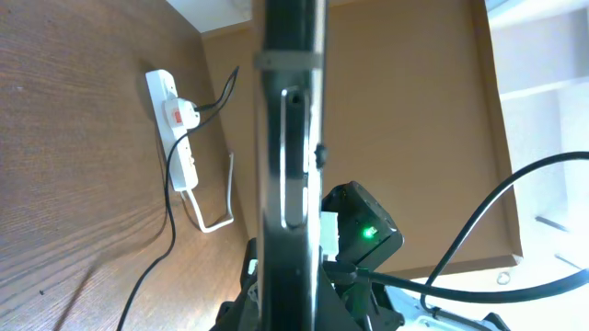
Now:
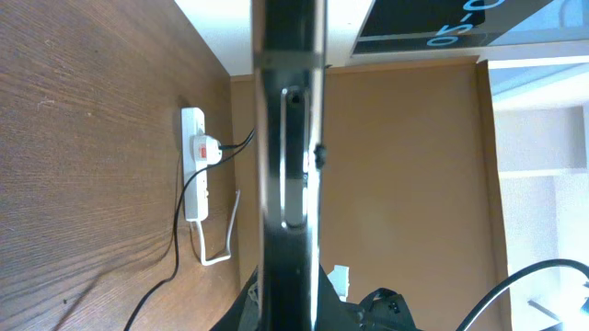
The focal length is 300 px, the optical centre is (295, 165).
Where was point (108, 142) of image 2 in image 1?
[55, 118]
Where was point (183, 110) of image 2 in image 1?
[147, 75]
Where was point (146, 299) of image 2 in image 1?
[145, 276]
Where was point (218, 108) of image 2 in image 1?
[190, 68]
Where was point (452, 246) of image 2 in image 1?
[456, 176]
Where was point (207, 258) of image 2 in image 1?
[207, 225]
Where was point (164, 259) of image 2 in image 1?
[160, 234]
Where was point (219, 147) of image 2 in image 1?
[195, 109]
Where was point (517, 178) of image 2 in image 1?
[519, 98]
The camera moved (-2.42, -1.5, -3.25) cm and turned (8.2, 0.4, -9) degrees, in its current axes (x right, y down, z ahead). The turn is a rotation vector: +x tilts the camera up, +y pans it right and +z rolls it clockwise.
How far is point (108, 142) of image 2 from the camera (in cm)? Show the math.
Match in image 1: (55, 118)
Lens distortion: small
With the camera's turn undone = (55, 118) rotated by (-8.2, -0.4, 9) degrees = (63, 125)
Shift in x = 63 - 108 = -45 px
Pixels from centre = 63 - 295 = -232 px
Depth = (focal length * move right - pixels from centre * move ahead) / shift = (300 * (-2.42) - (-232) * (-3.25)) / (-45) = (-726 - 754) / (-45) = -1480 / (-45) = 32.9 cm
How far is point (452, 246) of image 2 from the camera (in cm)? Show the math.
Match in image 1: (456, 176)
Lens distortion: small
With the camera's turn undone = (456, 176) rotated by (-8.2, -0.4, 9) degrees = (450, 245)
Shift in x = 450 - 452 = -2 px, too small to triangulate
Depth ~ 86.3 cm
